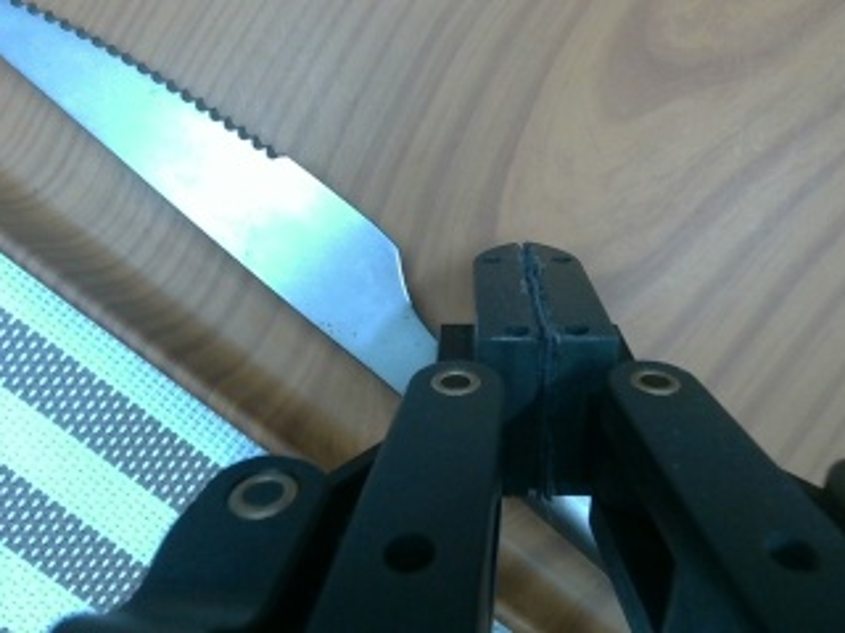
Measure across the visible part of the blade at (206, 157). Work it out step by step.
Physical size ≈ 1.7 cm
Opposite edges: (170, 200), (230, 130)
Size in pixels = sqrt((230 - 170)^2 + (200 - 130)^2) = 92 px
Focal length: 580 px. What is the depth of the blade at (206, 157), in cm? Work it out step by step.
Depth = focal length * physical size / size in pixels = 580 * 1.7 / 92 = 10.7 cm
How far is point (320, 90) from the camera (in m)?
0.11
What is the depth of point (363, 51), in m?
0.11
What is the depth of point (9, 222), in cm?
9.6
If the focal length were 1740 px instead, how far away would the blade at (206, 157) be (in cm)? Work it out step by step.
Depth = focal length * physical size / size in pixels = 1740 * 1.7 / 92 = 32.2 cm
